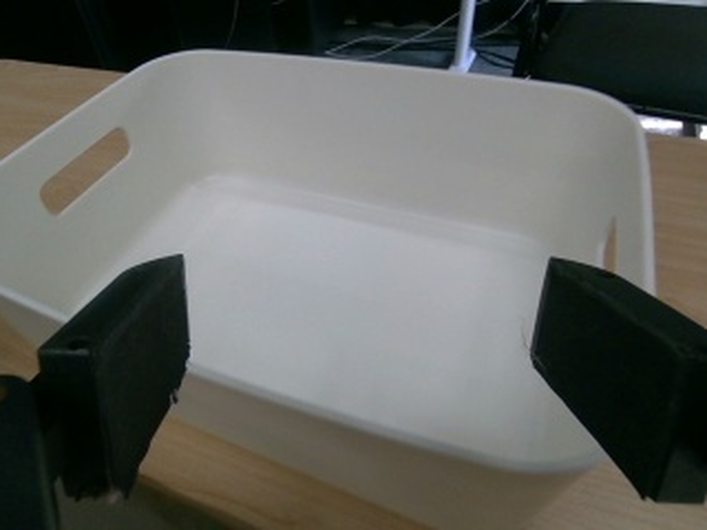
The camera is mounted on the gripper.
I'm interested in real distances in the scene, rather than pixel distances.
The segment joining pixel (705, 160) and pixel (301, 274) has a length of 12 in.
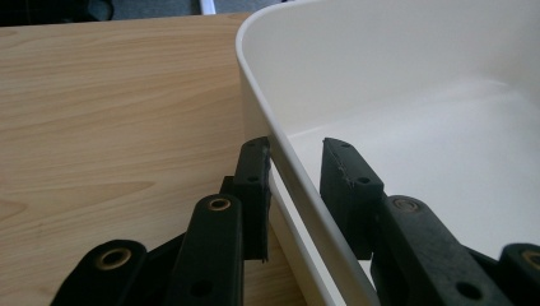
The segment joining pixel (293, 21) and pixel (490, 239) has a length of 7 in.
